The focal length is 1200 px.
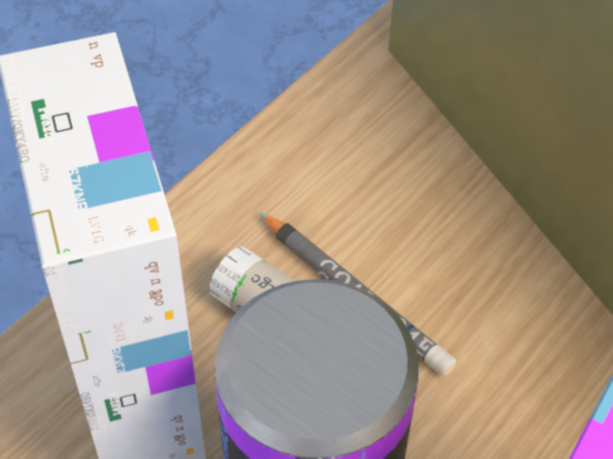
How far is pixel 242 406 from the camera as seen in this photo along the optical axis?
0.375 meters

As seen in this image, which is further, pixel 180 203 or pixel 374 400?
pixel 180 203

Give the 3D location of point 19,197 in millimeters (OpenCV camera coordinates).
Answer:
(-337, -38, 1414)

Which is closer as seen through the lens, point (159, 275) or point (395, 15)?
point (159, 275)

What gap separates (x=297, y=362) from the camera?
1.259 feet

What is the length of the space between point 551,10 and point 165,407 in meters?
0.221

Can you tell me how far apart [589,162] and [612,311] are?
0.247 feet

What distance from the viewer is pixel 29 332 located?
0.532 meters

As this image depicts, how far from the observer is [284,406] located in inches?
14.74

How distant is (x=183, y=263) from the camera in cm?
55.5

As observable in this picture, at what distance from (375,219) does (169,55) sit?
3.377 ft

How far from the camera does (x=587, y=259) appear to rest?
1.771ft

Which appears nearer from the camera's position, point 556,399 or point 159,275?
point 159,275

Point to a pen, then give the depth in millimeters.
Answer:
(338, 273), 541 millimeters

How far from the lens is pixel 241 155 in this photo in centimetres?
59.3

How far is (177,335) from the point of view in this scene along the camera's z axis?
1.278ft

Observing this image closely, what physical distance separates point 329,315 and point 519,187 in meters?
0.204

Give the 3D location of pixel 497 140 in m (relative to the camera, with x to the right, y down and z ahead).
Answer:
(0.091, -0.042, 0.570)
